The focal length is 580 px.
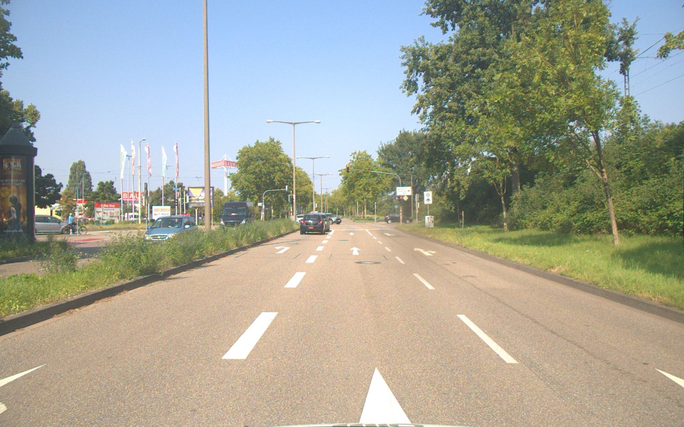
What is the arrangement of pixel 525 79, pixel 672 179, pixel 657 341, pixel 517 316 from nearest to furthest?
pixel 657 341 → pixel 517 316 → pixel 525 79 → pixel 672 179

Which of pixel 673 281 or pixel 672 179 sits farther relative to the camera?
pixel 672 179

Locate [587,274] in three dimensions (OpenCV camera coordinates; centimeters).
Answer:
(514, 132, 1230)

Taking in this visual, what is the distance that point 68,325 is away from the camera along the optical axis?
756 cm

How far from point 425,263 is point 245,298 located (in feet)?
27.5

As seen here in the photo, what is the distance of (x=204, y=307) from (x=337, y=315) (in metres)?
2.21

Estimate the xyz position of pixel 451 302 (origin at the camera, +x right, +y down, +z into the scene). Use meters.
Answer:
(1.80, 1.54, 10.03)

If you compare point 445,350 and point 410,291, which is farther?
point 410,291

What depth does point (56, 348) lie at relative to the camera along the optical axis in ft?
21.0

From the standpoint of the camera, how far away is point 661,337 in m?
7.30

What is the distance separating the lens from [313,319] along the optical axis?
8.29m

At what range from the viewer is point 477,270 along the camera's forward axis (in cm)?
1572

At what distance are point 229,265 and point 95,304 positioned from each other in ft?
23.0

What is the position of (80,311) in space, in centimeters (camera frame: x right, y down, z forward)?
(-407, 147, 877)

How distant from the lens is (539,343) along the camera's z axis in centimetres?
702

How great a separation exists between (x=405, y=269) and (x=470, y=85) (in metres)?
25.3

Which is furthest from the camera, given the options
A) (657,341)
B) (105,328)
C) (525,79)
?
(525,79)

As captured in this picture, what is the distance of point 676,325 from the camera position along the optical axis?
812 cm

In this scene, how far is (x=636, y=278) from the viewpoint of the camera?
1073cm

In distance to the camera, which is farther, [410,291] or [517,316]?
[410,291]

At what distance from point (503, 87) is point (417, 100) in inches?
838

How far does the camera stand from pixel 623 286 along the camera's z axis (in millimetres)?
10625

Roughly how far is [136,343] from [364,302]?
4331 millimetres
